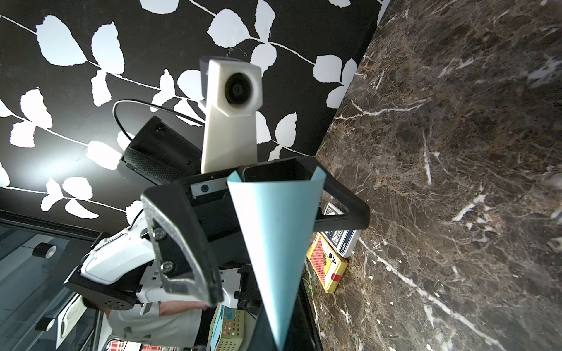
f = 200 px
quick check: the spot at (207, 30) or the spot at (371, 183) closer to cam? -> the spot at (371, 183)
quick check: the spot at (402, 278) or the spot at (95, 142) closer to cam? -> the spot at (402, 278)
quick check: the spot at (486, 198) or the spot at (50, 42) closer to cam? -> the spot at (486, 198)
does the camera sit more than 50 centimetres from the spot at (489, 64)
(yes/no) -> no
